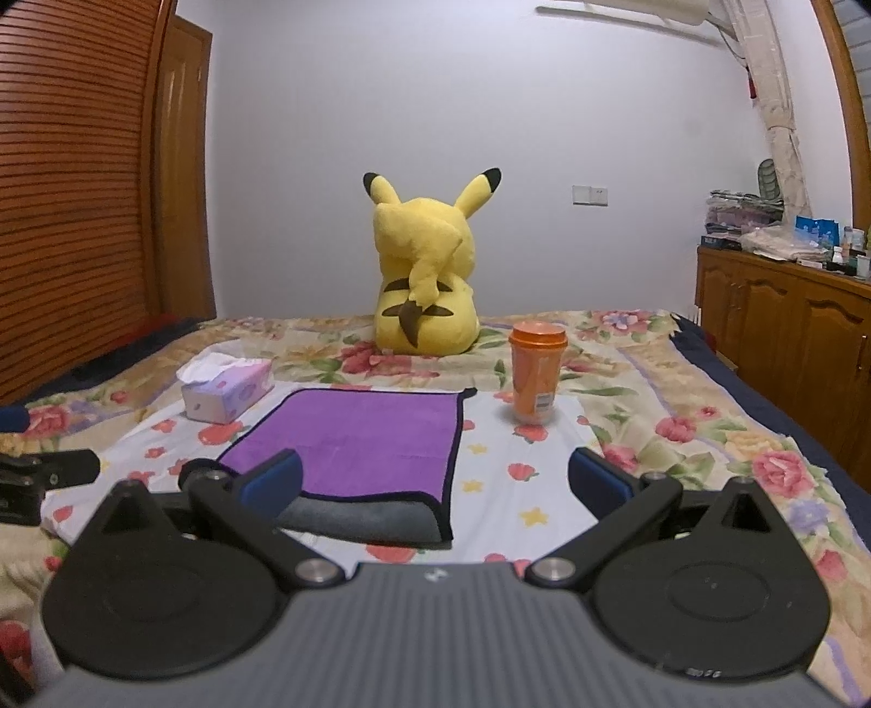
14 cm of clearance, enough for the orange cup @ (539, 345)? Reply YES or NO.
YES.
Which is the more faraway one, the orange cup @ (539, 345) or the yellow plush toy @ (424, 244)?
The yellow plush toy.
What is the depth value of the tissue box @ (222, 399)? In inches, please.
Roughly 21 in.
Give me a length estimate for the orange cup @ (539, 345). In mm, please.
Roughly 142 mm.
